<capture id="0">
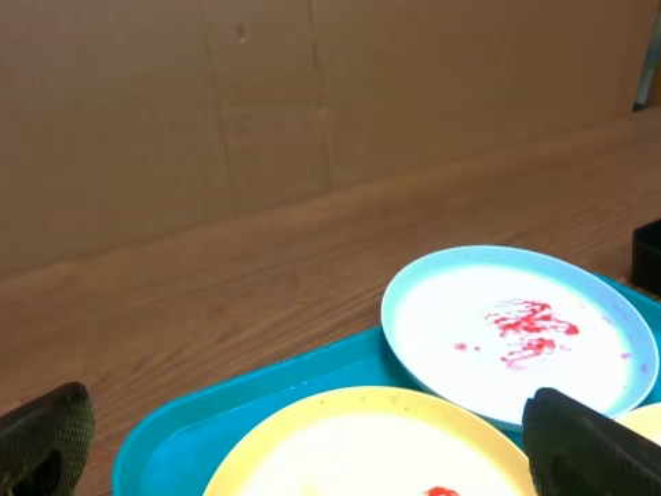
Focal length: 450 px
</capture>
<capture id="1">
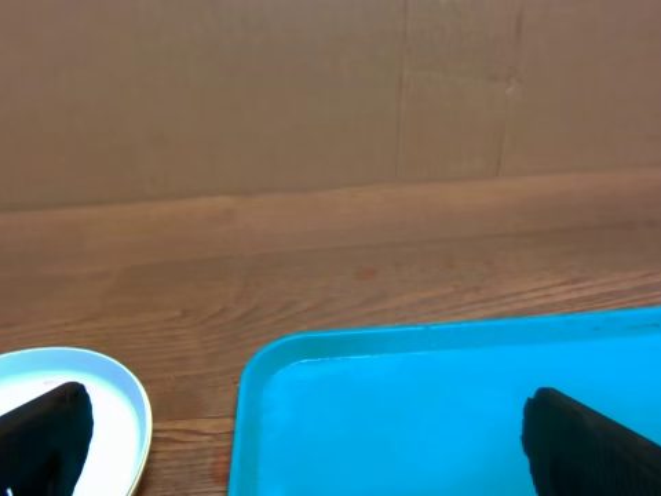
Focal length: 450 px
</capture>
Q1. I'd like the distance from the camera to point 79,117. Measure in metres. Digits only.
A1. 0.557

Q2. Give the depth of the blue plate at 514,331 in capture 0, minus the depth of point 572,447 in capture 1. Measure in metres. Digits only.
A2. 0.272

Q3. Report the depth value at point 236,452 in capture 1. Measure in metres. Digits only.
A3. 0.260

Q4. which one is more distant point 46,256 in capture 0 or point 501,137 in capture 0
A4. point 501,137 in capture 0

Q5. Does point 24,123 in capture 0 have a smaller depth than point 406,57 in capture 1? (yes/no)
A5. yes

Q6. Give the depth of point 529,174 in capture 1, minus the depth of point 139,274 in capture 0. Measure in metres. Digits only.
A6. 0.136

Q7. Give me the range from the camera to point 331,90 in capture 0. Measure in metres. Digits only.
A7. 0.632

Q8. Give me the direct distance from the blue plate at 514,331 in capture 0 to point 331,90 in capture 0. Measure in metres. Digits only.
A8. 0.425

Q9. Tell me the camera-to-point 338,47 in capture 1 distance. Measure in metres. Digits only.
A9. 0.551

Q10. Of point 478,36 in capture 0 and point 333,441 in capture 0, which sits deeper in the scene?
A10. point 478,36 in capture 0

